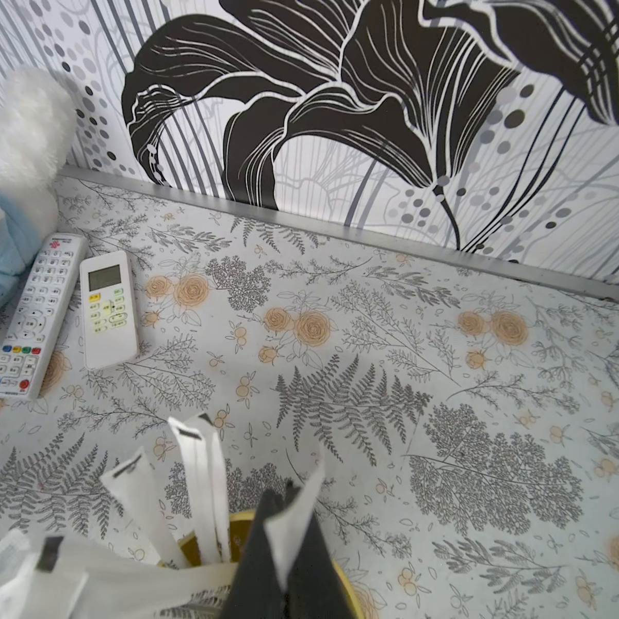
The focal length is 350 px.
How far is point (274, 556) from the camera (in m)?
0.069
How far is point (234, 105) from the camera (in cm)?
36.6
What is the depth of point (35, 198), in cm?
37.7
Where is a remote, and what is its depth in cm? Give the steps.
Location: (18, 368)
Edges: (10, 397), (65, 233)
Apparent span = √((65 − 10)² + (397 − 233)²) = 173 px
Real span ≈ 17.8 cm
Depth = focal length × real span ÷ apparent span = 350 × 17.8 ÷ 173 = 36.0 cm
